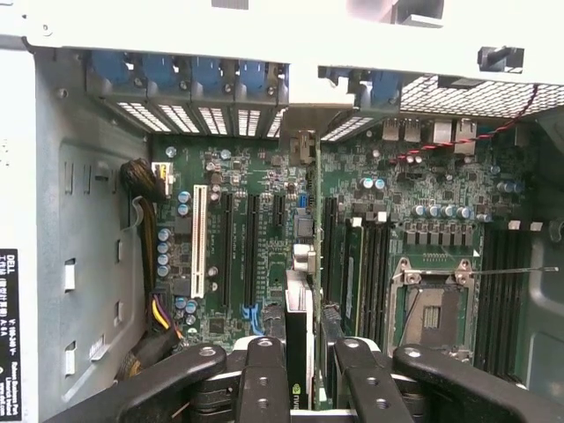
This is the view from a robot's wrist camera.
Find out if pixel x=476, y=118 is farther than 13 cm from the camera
Yes
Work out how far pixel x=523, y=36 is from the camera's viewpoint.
In this image, the depth of pixel x=523, y=36 is roughly 31.1 cm.
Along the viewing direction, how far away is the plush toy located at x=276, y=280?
I can't tell, because I don't see any plush toy.
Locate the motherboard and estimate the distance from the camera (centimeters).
x=264, y=176, 27.7 cm
